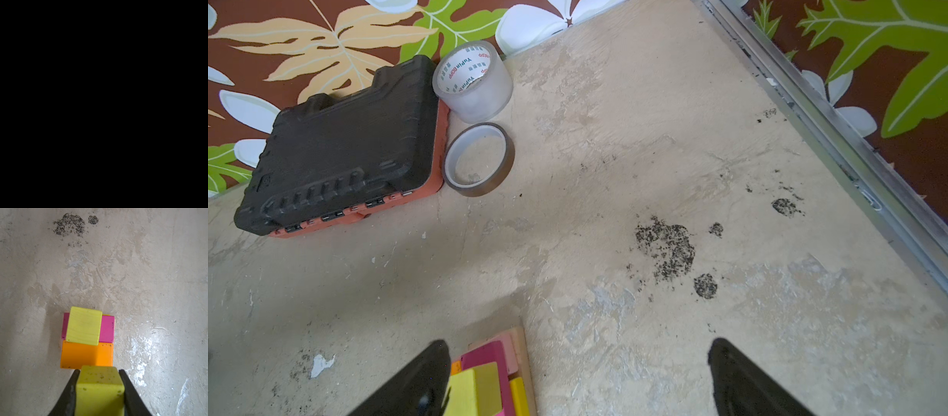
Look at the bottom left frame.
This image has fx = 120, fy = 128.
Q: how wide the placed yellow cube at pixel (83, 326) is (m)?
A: 0.030 m
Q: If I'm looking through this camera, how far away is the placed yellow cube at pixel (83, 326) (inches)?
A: 4.2 in
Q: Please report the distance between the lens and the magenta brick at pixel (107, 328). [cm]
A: 13.6 cm
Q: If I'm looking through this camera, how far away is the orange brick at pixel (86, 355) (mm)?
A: 131 mm
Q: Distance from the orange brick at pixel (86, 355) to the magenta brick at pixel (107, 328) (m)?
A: 0.037 m
